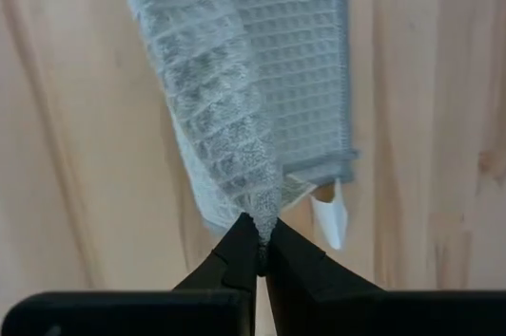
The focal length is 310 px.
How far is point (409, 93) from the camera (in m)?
0.197
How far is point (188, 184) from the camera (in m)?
0.172
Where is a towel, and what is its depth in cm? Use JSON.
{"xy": [290, 146], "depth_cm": 18.2}
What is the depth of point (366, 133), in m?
0.195
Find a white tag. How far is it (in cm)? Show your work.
Location: (330, 212)
Edges: (317, 219), (347, 212)
Span in pixels = √((347 − 317)² + (219 − 212)²) = 31 px
True span ≈ 2.1 cm
Distance from the camera = focal length × true span / span in pixels = 310 × 2.1 / 31 = 21.0 cm
